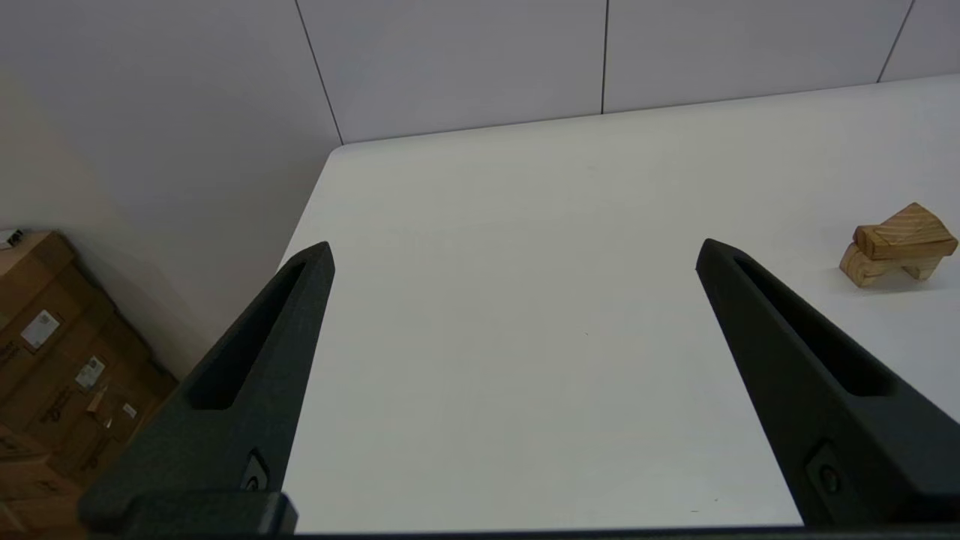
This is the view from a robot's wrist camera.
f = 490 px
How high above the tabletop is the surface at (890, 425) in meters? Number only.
0.253
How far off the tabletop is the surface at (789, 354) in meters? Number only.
0.247
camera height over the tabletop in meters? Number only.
0.320
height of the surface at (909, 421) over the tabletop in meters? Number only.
0.252
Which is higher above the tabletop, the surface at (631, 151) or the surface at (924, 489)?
surface at (924, 489)
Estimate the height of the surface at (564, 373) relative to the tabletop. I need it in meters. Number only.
0.000
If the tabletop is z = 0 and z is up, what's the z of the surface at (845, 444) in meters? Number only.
0.248
